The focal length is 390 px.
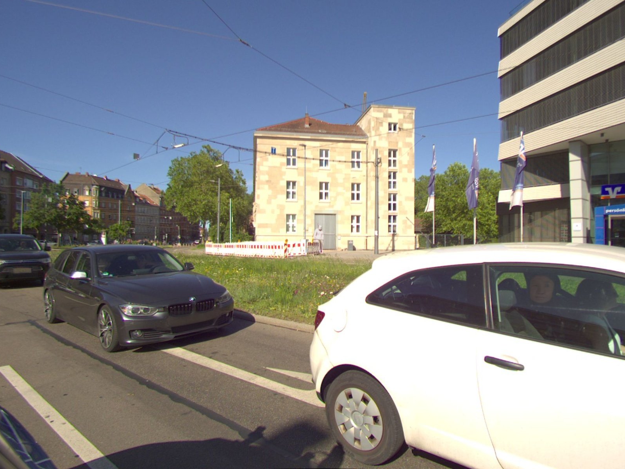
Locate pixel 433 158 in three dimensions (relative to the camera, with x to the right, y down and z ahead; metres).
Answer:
(7.58, -4.63, 24.26)

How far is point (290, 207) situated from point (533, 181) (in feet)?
75.6

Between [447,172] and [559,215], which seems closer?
[559,215]

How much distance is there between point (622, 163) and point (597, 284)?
33.1m

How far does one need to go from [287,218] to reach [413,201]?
13924 millimetres

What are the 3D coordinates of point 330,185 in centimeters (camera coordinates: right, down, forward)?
(196, -526, 4270)

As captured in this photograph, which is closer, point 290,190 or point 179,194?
point 290,190

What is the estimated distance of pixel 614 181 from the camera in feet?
90.9

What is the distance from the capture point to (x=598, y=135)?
86.7 feet

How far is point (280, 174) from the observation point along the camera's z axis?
4188 centimetres

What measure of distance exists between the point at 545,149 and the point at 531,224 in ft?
23.5

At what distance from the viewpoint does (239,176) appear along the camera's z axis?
228ft

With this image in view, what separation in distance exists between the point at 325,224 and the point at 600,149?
82.2 feet

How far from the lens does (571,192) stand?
28.0 meters

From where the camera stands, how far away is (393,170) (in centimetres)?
4235

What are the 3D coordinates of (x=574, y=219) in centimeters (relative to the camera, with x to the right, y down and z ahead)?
(1912, -109, 2804)

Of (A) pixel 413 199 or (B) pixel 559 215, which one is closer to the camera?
(B) pixel 559 215

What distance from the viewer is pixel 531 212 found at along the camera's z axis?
1350 inches

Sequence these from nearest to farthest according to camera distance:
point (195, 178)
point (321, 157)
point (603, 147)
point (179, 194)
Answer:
point (603, 147), point (321, 157), point (179, 194), point (195, 178)

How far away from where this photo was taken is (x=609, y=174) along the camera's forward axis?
30.9 metres

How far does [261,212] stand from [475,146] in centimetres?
2422

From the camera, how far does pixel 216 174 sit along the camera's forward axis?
64.1 meters

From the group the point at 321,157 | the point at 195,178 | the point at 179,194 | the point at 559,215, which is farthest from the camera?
the point at 195,178
